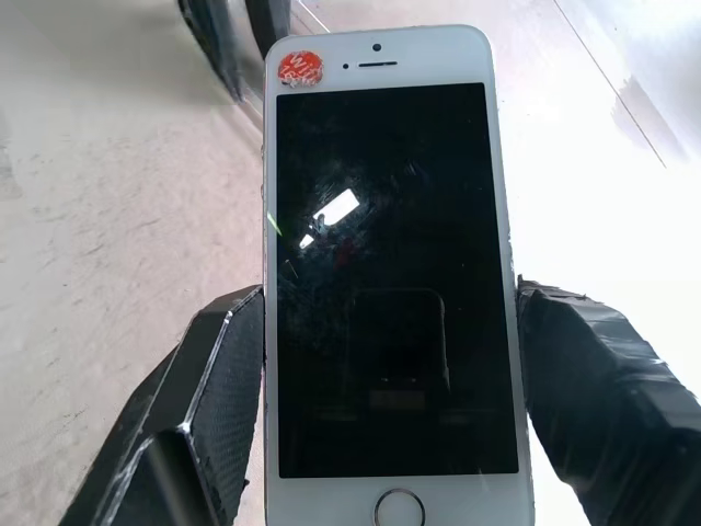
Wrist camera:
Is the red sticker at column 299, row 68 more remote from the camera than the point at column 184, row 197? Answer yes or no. No
